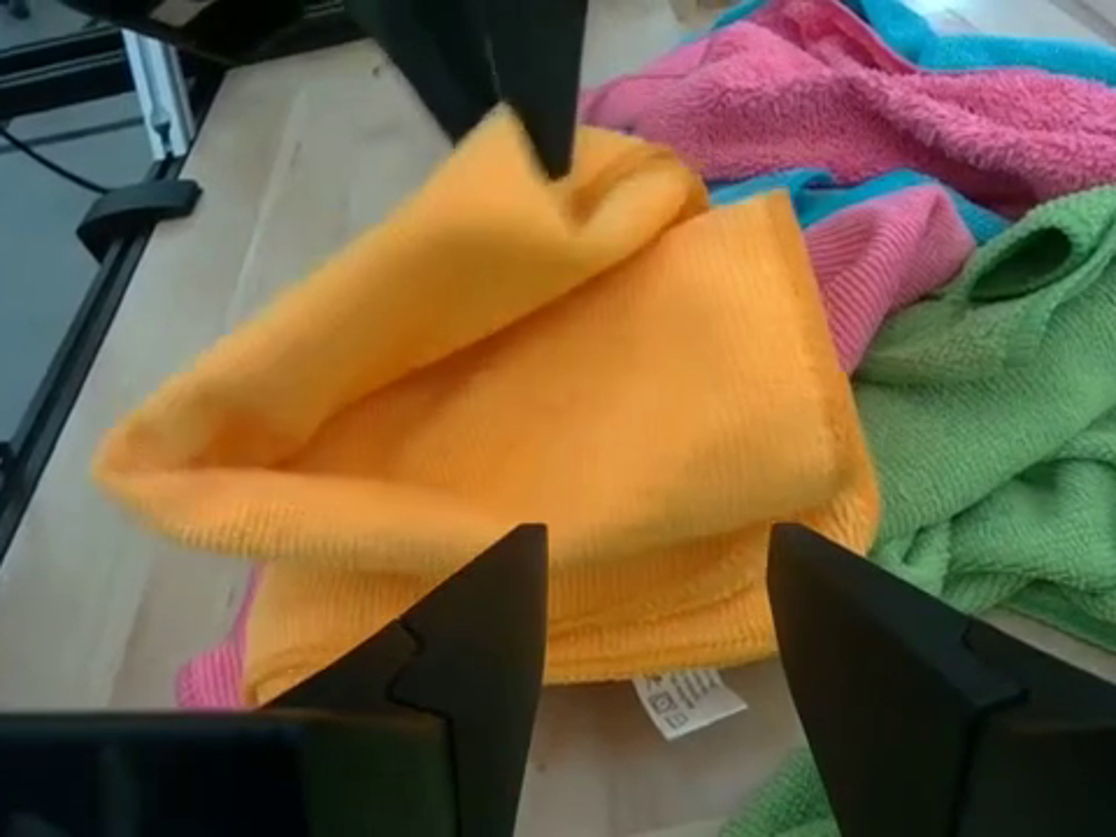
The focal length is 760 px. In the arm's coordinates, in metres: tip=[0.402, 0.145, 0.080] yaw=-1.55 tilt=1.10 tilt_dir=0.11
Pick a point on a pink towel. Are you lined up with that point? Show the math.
Pink towel: at (787, 94)
Spot straight below the gripper: (712, 764)
Gap right in the picture ≈ 0.050 m
Gap up in the picture ≈ 0.209 m
Picture right, in the arm's axes = (cos(yaw), sin(yaw)) = (cos(-1.55), sin(-1.55)) = (0.021, -1.000)
Picture up, in the arm's axes = (-sin(yaw), cos(yaw)) = (1.000, 0.021)
Move = gap right × picture right + gap up × picture up = 0.050 × (0.021, -1.000) + 0.209 × (1.000, 0.021) = (0.210, -0.046) m
New position = tip + move = (0.402, 0.145) + (0.210, -0.046) = (0.612, 0.099) m
Length of the move = √(0.210² + (-0.046)²) = 0.215 m
Lined up (within 0.02 m)? 0.215 ≥ 0.02, so no
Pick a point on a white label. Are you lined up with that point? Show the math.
White label: at (689, 698)
Spot straight below the gripper: (712, 764)
Gap right in the picture ≈ -0.005 m
Gap up in the picture ≈ 0.015 m
Picture right, in the arm's axes = (cos(yaw), sin(yaw)) = (cos(-1.55), sin(-1.55)) = (0.021, -1.000)
Picture up, in the arm's axes = (-sin(yaw), cos(yaw)) = (1.000, 0.021)
Move = gap right × picture right + gap up × picture up = -0.005 × (0.021, -1.000) + 0.015 × (1.000, 0.021) = (0.015, 0.005) m
New position = tip + move = (0.402, 0.145) + (0.015, 0.005) = (0.417, 0.150) m
Length of the move = √(0.015² + 0.005²) = 0.016 m
Lined up (within 0.02 m)? 0.016 < 0.02, so yes
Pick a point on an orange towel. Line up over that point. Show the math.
Orange towel: at (549, 359)
Spot straight below the gripper: (712, 764)
Gap right in the picture ≈ -0.026 m
Gap up in the picture ≈ 0.065 m
Picture right, in the arm's axes = (cos(yaw), sin(yaw)) = (cos(-1.55), sin(-1.55)) = (0.021, -1.000)
Picture up, in the arm's axes = (-sin(yaw), cos(yaw)) = (1.000, 0.021)
Move = gap right × picture right + gap up × picture up = -0.026 × (0.021, -1.000) + 0.065 × (1.000, 0.021) = (0.064, 0.027) m
New position = tip + move = (0.402, 0.145) + (0.064, 0.027) = (0.466, 0.172) m
Length of the move = √(0.064² + 0.027²) = 0.069 m
Already lined up (within 0.02 m)? 0.069 ≥ 0.02, so no
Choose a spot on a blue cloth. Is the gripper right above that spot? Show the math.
Blue cloth: at (819, 196)
Spot straight below the gripper: (712, 764)
Gap right in the picture ≈ 0.052 m
Gap up in the picture ≈ 0.157 m
Picture right, in the arm's axes = (cos(yaw), sin(yaw)) = (cos(-1.55), sin(-1.55)) = (0.021, -1.000)
Picture up, in the arm's axes = (-sin(yaw), cos(yaw)) = (1.000, 0.021)
Move = gap right × picture right + gap up × picture up = 0.052 × (0.021, -1.000) + 0.157 × (1.000, 0.021) = (0.158, -0.049) m
New position = tip + move = (0.402, 0.145) + (0.158, -0.049) = (0.560, 0.096) m
Length of the move = √(0.158² + (-0.049)²) = 0.165 m
Lined up (within 0.02 m)? 0.165 ≥ 0.02, so no
